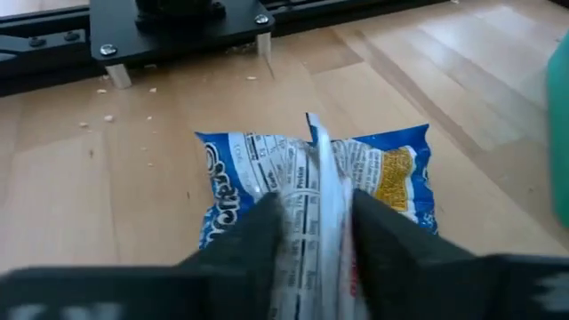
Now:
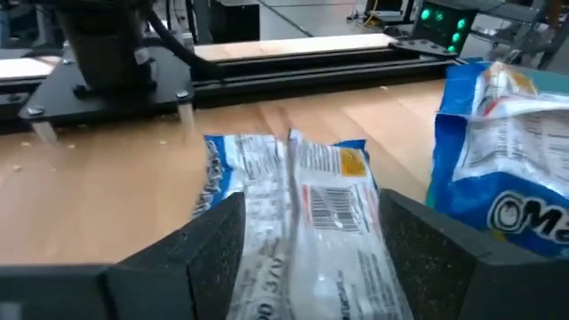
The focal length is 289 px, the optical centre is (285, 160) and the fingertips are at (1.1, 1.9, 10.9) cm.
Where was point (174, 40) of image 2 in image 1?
out of view
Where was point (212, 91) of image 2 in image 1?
[284, 15]
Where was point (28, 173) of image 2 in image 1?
[122, 124]
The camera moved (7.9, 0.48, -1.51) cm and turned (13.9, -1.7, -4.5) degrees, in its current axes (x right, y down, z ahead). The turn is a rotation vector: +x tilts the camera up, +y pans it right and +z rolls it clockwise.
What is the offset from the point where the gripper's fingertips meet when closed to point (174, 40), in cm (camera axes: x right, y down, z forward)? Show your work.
Match in image 1: out of view, so can't triangulate
Estimated depth: about 25.4 cm
Right of the camera: about -9.9 cm
Down from the camera: about -10.7 cm
Offset = (right, down, depth) - fingertips = (-9.9, -10.7, 25.4) - (1.1, 1.9, 10.9) = (-11.0, -12.6, 14.5) cm
Is that point where the fingertips would close? no
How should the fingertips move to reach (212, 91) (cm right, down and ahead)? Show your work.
Match in image 1: (284, 15)
Lens distortion: small
With the camera's turn undone = (284, 15) rotated by (-13.9, 1.7, 4.5) degrees = (300, 95)
Shift in x = 300 - 212 = 88 px
Pixels from centre = 300 - 285 = 15 px
Depth = (focal length * move right - pixels from centre * move ahead) / shift = (289 * 7.9 - 15 * (-1.51)) / 88 = (2283.1 - (-22.65)) / 88 = 2305.75 / 88 = 26.2 cm
Right of the camera = (x - centre x) * depth / focal length = (212 - 285) * 26.2 / 289 = -6.6 cm
Down from the camera = (y - centre y) * depth / focal length = (91 - 160) * 26.2 / 289 = -6.3 cm
Offset = (right, down, depth) - fingertips = (-6.6, -6.3, 26.2) - (1.1, 1.9, 10.9) = (-7.7, -8.2, 15.3) cm
Is that point where the fingertips would close? no
